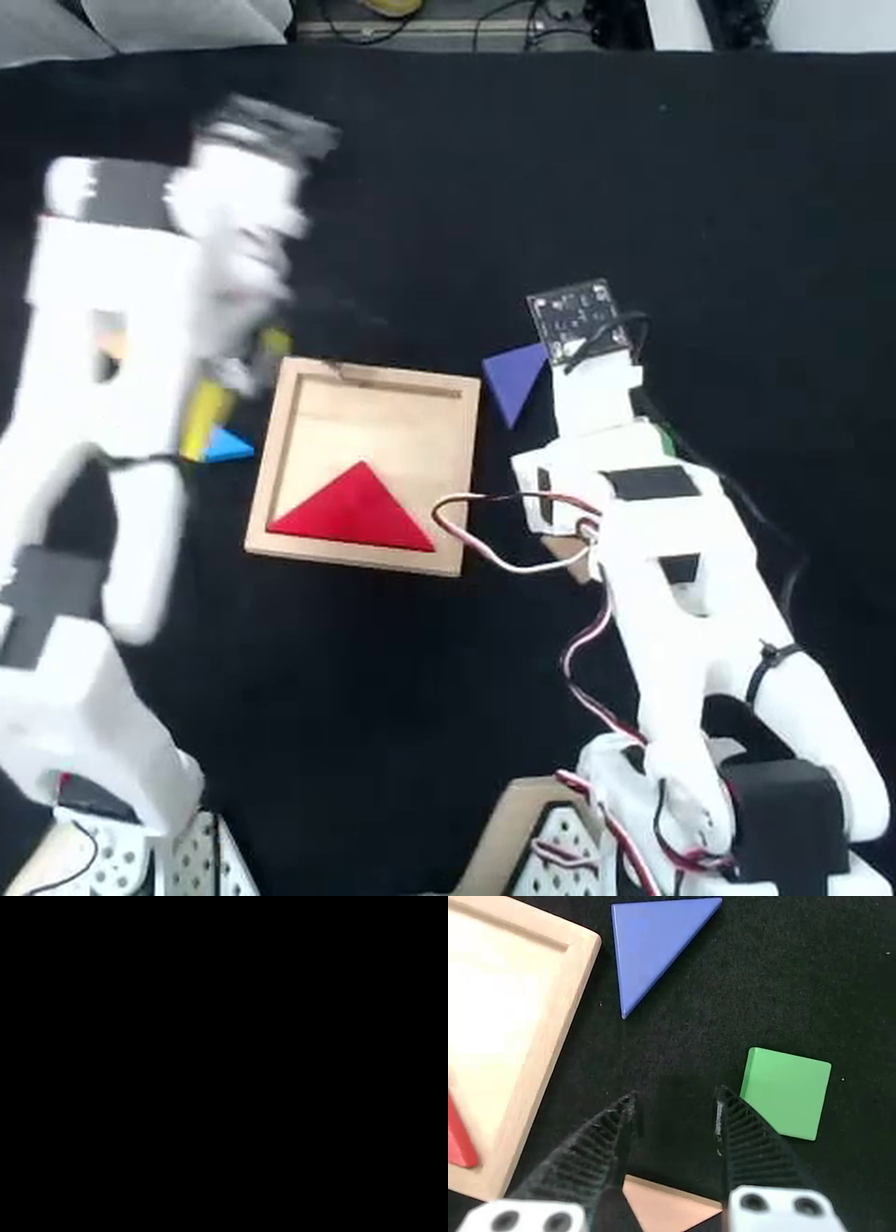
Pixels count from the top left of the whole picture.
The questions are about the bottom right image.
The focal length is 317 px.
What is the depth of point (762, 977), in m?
0.147
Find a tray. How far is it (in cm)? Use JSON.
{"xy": [511, 1022], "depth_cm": 14.1}
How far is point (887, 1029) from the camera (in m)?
0.149
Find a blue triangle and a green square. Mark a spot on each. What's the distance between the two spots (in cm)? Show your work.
Blue triangle: at (652, 941), depth ≈ 13.6 cm
Green square: at (785, 1094), depth ≈ 13.9 cm
Gap across the image ≈ 8.8 cm
Depth gap = 13.9 - 13.6 = 0.3 cm
Straight-line distance = √(gap across the image² + depth gap²) = √(8.8² + 0.3²) = 8.8 cm
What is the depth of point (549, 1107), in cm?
14.3
